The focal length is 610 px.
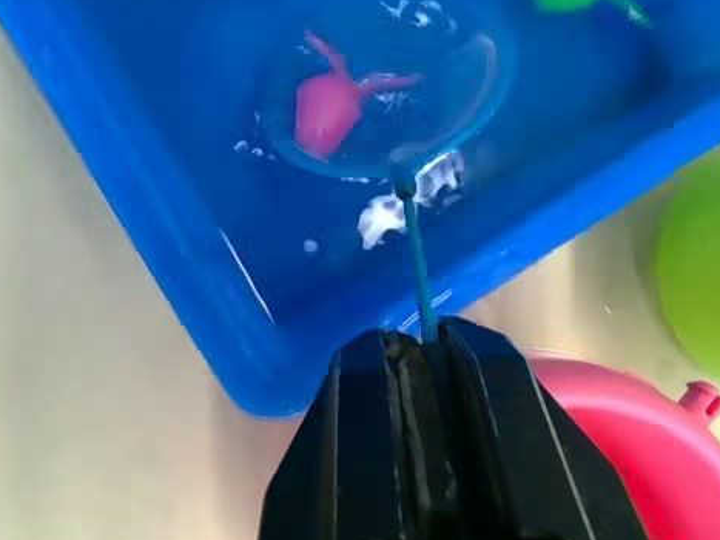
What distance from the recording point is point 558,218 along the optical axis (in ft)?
0.47

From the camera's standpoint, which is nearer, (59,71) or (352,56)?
(59,71)

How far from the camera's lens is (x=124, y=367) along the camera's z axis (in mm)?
188

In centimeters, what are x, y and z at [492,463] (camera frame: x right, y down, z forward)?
(1.3, 2.0, 6.0)

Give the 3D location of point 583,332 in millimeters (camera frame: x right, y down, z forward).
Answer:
(79, 22, 210)

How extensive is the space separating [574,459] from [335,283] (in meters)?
0.13

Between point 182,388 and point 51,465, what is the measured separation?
1.81 inches

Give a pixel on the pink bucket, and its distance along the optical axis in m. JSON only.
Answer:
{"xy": [654, 471], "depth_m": 0.148}

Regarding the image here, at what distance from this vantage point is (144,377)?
0.618 ft

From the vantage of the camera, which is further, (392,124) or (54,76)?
(392,124)

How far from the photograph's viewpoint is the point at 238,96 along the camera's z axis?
0.19 m

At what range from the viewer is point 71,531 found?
0.606ft

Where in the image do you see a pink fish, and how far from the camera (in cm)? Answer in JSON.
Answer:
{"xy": [333, 102], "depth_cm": 17.8}

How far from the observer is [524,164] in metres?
0.20

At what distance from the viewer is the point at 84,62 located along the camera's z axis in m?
0.15

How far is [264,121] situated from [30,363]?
4.05 inches

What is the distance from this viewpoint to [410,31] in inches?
7.47

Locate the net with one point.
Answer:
(387, 87)
